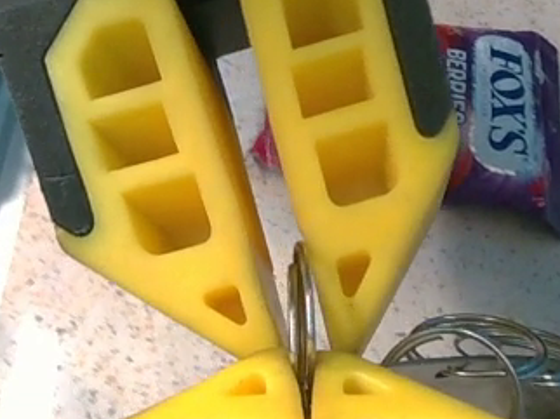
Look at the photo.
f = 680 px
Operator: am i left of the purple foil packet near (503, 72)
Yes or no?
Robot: Yes
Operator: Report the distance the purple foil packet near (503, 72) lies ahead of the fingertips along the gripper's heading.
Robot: 27.8 cm
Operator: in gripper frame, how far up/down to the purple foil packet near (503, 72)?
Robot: 6.0 cm down
